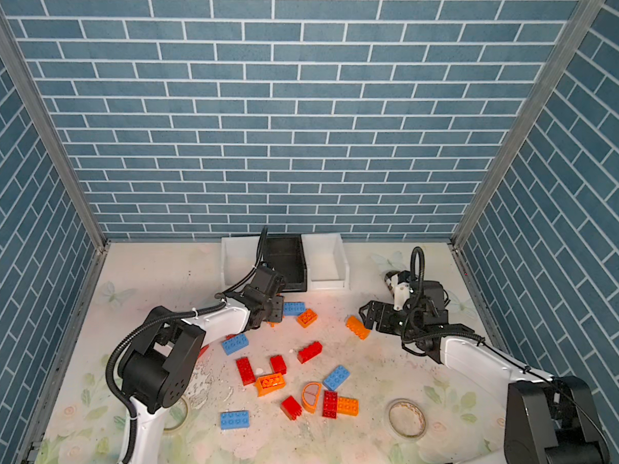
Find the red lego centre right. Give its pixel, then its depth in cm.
(311, 351), 96.3 cm
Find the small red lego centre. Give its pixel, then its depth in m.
(277, 363), 0.934 m
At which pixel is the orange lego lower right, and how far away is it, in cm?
(349, 406), 87.0 cm
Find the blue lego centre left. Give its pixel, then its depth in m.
(231, 346), 0.976 m
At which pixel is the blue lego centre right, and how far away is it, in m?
(340, 373), 0.928 m
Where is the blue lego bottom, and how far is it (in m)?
(240, 419), 0.851 m
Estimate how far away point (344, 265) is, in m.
1.077
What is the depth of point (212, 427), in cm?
85.9
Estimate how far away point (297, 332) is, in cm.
102.6
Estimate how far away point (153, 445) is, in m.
0.618
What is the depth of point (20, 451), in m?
0.866
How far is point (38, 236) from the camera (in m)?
0.940
